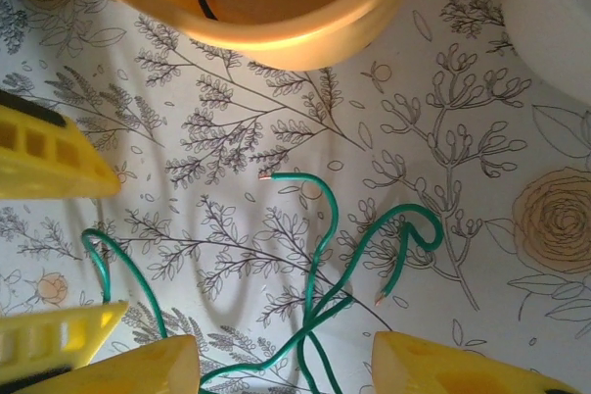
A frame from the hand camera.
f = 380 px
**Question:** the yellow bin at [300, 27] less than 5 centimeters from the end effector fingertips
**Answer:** nope

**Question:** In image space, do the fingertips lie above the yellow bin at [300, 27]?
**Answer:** nope

